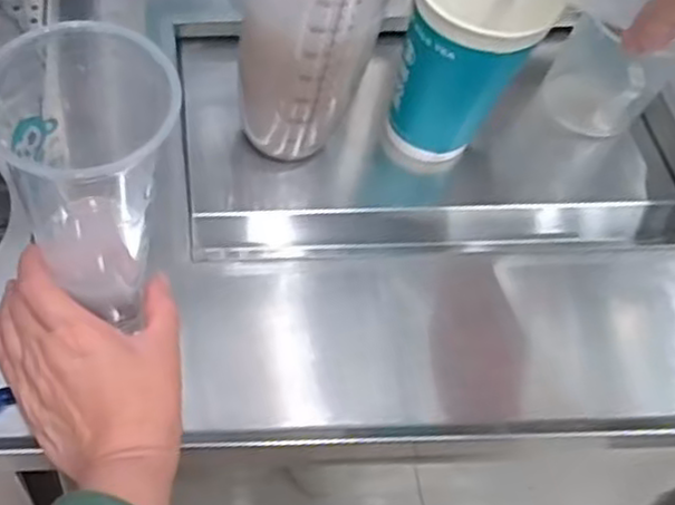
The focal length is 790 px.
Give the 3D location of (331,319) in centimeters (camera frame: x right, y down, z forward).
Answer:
(-1.2, 6.0, 75.0)

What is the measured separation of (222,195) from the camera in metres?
0.65

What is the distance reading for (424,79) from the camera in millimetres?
538

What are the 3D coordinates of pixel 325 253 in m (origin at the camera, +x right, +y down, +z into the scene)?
(-0.017, 0.000, 0.730)

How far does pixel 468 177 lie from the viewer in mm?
695

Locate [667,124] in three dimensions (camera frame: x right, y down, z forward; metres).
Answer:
(0.222, -0.093, 0.631)

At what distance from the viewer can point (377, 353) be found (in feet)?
2.48

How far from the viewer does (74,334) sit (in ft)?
1.25

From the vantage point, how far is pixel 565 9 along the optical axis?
48.4 centimetres

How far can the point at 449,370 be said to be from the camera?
2.445 feet

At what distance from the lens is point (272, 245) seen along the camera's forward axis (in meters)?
0.72

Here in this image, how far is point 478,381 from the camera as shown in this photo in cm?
74.4
